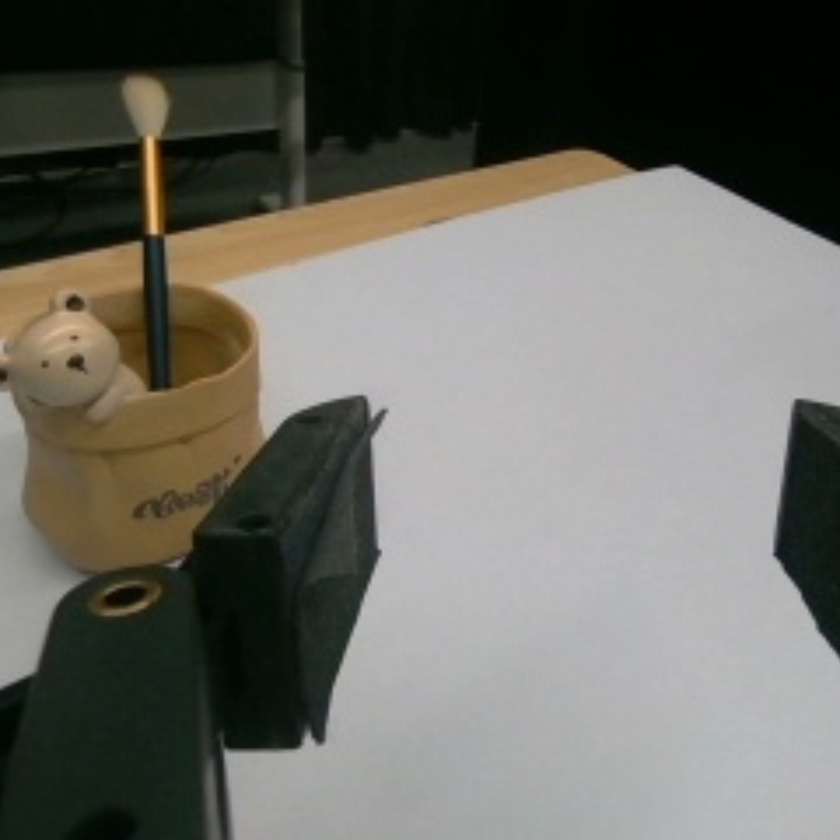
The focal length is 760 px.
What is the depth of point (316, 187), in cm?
212.2
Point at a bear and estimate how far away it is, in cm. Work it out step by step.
Location: (57, 365)
Endpoints: (21, 326), (106, 418)
Size in the image = √((106 − 21)² + (418 − 326)²) = 125 px
Physical size ≈ 3.4 cm
Depth = focal length × physical size / size in the image = 760 × 3.4 / 125 = 20.7 cm
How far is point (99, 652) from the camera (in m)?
0.061
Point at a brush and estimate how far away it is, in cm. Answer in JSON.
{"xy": [145, 99], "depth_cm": 26.5}
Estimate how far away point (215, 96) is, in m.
1.643
